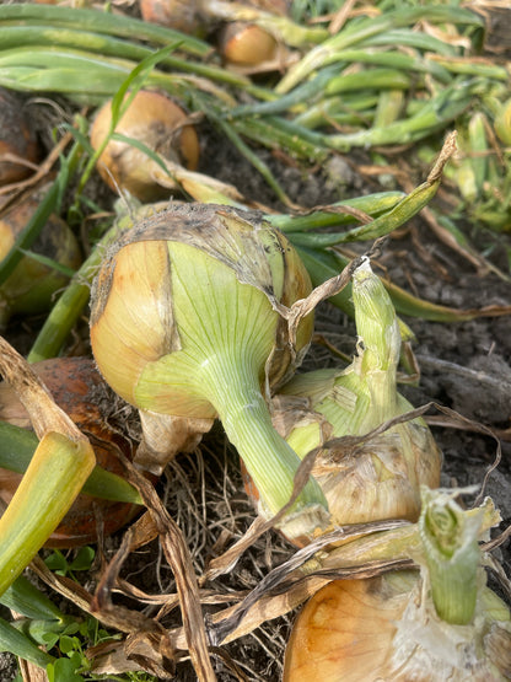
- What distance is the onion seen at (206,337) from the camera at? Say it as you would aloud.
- Three hundred fifty-seven millimetres
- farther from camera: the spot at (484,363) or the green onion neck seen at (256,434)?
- The spot at (484,363)
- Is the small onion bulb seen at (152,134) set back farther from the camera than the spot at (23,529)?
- Yes
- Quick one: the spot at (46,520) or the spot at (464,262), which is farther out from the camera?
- The spot at (464,262)
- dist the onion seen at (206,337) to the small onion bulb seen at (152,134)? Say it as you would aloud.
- Two hundred forty-one millimetres
